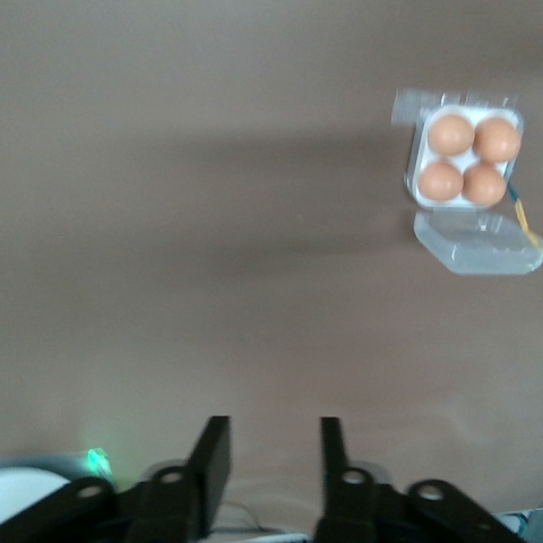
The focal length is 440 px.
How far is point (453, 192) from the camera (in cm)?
44.1
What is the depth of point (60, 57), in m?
0.37
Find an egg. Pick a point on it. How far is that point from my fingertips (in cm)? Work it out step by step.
Where the fingertips would meet: pixel (274, 442), depth ≈ 16.4 cm
Egg: pixel (498, 140), depth ≈ 42.9 cm
Forward = object depth - fingertip depth = 42.9 - 16.4 = 26.5 cm
Right of the fingertips ≈ 20.3 cm
Down from the fingertips ≈ -19.6 cm
Total distance = √(forward² + right² + down²) = √(26.5² + 20.3² + (-19.6)²) = 38.7 cm
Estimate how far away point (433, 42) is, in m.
0.41
